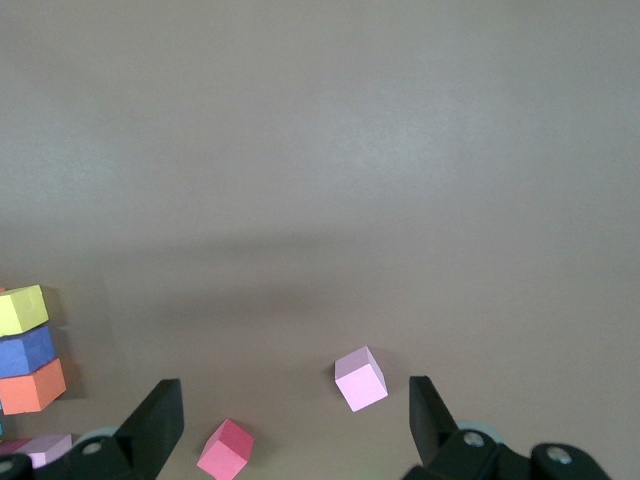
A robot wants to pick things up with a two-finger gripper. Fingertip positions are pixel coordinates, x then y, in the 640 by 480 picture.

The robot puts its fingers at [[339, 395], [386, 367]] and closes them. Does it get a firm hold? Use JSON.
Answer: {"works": true}

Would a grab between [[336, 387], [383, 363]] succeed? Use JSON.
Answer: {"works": true}

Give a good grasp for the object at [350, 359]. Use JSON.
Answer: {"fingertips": [[336, 390], [385, 364]]}

